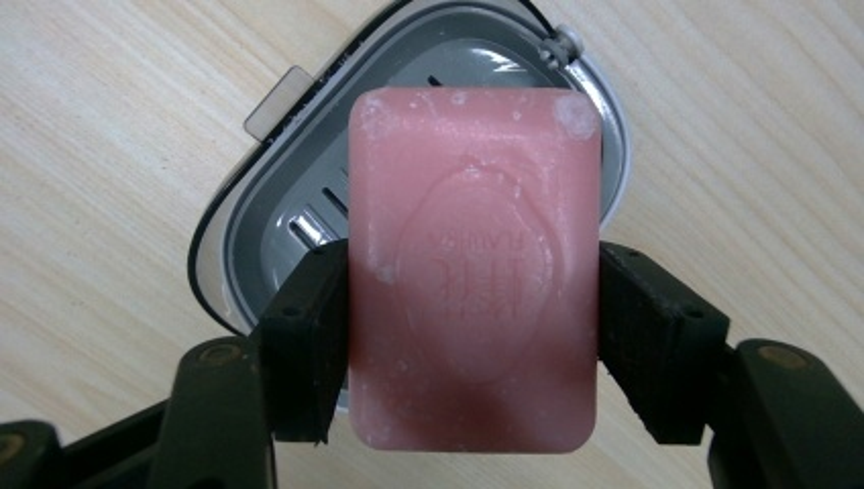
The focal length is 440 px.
What does the pink soap measure across (m)? Answer in a sentence.
The real width of the pink soap is roughly 0.049m.
How long is the pink soap physically (m)? Answer in a sentence.
Tip to tip, the pink soap measures about 0.071m.
So how far away from us is the pink soap in this picture (m)? Answer in a sentence.
In camera coordinates, the pink soap has a depth of 0.084m.
